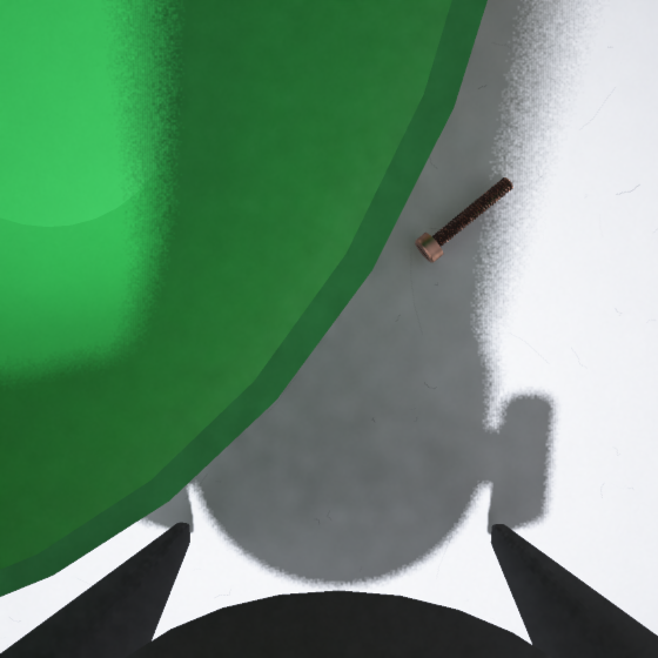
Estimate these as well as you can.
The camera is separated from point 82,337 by 9.6 cm.
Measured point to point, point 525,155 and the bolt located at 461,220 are 2.5 cm apart.
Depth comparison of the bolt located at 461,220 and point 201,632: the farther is the bolt located at 461,220.
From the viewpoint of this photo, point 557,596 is 8.5 cm away.
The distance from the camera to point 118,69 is 10.3 cm.
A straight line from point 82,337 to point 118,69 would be 6.8 cm long.
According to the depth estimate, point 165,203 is 10.6 cm from the camera.
